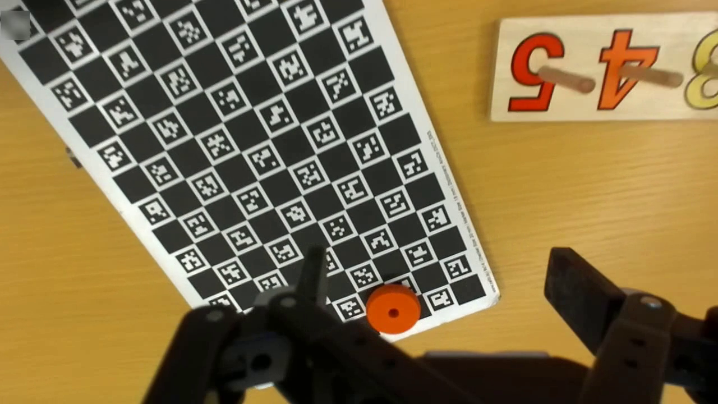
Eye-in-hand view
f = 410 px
* **sensor-to-checkered board located at [233, 108] distance:** 23 centimetres.
* **width of the orange disc located at [392, 303] in scene:** 4 centimetres.
* **the orange disc located at [392, 303] → the checkered board located at [233, 108] length:** 16 centimetres.
